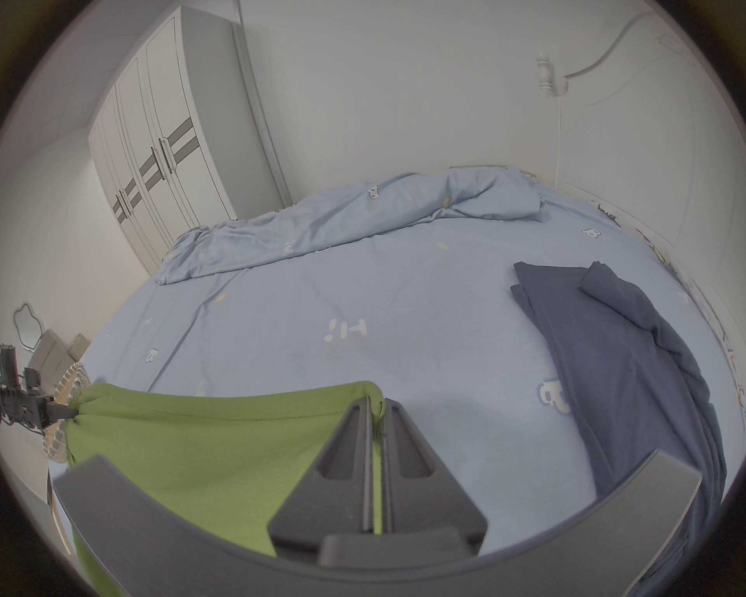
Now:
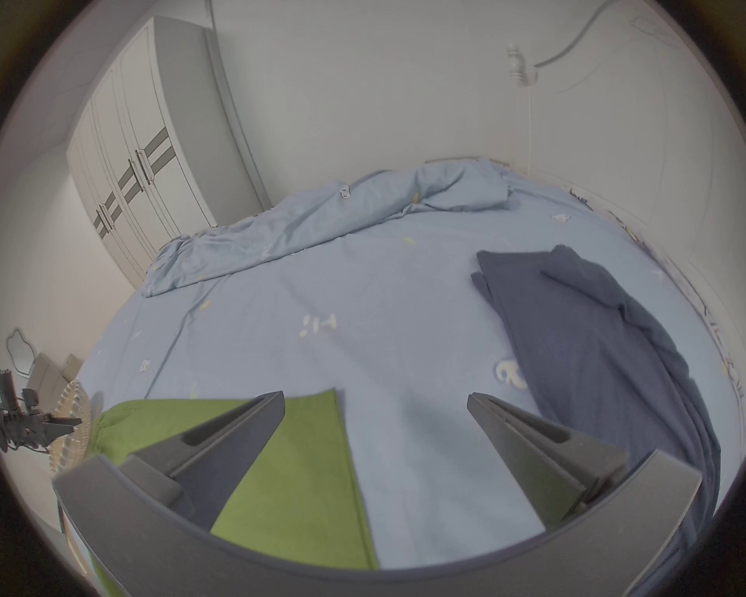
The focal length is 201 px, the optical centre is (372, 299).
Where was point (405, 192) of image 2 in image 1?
[436, 197]
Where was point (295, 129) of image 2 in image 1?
[321, 128]
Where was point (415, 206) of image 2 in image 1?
[445, 212]
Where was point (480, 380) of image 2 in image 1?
[522, 401]
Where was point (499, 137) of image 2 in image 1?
[526, 147]
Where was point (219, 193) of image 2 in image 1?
[241, 186]
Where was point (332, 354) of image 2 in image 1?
[362, 364]
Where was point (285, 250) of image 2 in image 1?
[309, 248]
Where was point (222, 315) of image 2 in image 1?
[238, 310]
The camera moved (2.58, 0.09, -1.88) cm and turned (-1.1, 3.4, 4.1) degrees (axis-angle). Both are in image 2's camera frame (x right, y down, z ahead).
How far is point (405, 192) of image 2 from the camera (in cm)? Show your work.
Same point in image 1: (436, 197)
Lens distortion: too large to triangulate
Depth by eye: about 43.8 cm
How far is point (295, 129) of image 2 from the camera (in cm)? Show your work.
Same point in image 1: (321, 128)
Lens distortion: too large to triangulate
Depth by eye: about 98.1 cm
